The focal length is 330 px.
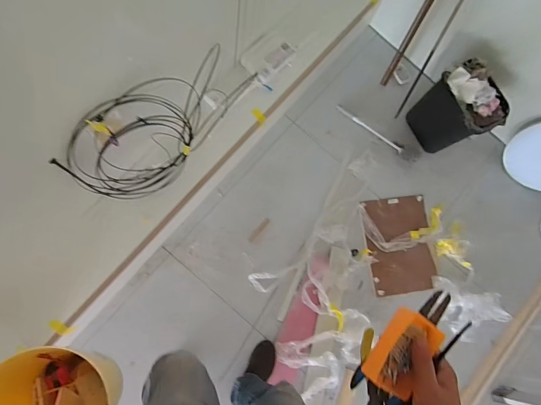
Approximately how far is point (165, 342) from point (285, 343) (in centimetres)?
47.2

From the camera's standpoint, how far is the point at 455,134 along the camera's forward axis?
125.1cm

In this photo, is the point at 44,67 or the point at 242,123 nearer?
the point at 44,67

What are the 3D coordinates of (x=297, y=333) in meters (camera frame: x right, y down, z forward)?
(0.103, 0.519, 1.269)

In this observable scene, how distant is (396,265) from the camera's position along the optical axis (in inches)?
53.72

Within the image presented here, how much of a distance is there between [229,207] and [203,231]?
0.147 metres

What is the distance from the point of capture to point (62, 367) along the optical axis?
2.293 feet

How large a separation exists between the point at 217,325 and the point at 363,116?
1140 millimetres

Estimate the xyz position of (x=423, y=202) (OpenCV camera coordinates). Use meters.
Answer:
(0.637, 0.009, 1.422)

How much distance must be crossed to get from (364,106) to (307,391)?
49.09 inches

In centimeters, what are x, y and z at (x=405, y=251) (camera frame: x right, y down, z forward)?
(55.2, 20.8, 137.3)

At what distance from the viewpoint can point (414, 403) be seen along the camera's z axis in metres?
0.372

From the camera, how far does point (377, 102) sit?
1.550m

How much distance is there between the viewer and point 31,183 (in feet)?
2.430

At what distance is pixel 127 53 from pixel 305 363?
1155 millimetres

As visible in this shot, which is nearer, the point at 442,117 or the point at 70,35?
the point at 70,35

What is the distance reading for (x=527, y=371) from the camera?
1.264 m

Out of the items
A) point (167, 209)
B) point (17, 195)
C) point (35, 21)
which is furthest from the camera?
point (167, 209)

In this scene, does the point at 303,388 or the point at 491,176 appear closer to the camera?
the point at 303,388

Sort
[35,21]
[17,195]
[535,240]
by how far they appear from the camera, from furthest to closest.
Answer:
[535,240], [17,195], [35,21]

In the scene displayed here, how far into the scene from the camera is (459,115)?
1.208 meters

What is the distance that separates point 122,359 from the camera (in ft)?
3.929

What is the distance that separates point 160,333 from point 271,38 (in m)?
1.198
